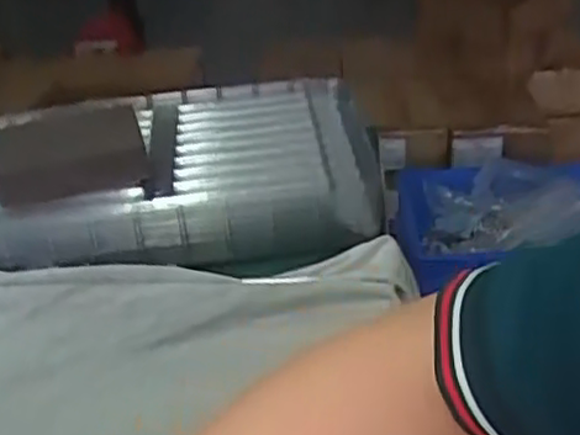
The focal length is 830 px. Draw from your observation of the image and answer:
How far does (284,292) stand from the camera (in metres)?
0.482

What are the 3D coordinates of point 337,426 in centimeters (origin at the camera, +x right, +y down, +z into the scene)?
(1.7, 7.4, 29.1)

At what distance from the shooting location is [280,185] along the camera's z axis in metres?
0.519

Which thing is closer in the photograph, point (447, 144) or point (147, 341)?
point (147, 341)

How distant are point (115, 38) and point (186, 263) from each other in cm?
136.3

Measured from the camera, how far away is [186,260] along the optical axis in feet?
1.704

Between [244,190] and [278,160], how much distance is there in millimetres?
40

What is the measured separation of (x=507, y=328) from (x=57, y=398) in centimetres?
25.9

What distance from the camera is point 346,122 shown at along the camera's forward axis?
1.942ft

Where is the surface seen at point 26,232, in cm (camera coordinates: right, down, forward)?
(-16.6, 0.9, 52.0)

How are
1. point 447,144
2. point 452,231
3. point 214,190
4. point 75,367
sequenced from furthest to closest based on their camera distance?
1. point 447,144
2. point 452,231
3. point 214,190
4. point 75,367

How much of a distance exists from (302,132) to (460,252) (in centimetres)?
81.4

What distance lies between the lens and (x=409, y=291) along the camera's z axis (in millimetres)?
508

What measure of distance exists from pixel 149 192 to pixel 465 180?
1036mm

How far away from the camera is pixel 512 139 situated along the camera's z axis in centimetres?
166.6

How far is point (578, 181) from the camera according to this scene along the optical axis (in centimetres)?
131.7

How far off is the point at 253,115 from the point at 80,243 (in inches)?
6.54

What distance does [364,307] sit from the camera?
48.2cm

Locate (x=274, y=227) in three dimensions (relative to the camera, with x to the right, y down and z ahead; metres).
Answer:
(-0.010, 0.006, 0.521)

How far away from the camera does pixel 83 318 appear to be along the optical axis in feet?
1.579

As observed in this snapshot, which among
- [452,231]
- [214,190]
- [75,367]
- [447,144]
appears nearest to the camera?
[75,367]

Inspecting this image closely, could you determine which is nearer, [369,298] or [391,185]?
[369,298]
